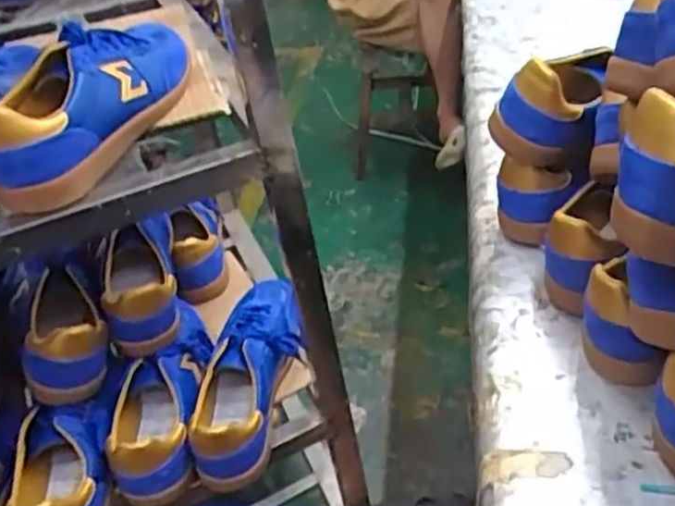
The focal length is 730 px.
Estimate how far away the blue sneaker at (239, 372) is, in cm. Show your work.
Opposite edges: (284, 279), (213, 491)
Physical span parallel to the image plane ≈ 25.5 cm
Span in the image = √((284 − 213)² + (491 − 279)²) = 224 px
Distance = focal length × physical span / span in the image = 730 × 25.5 / 224 = 83.1 cm
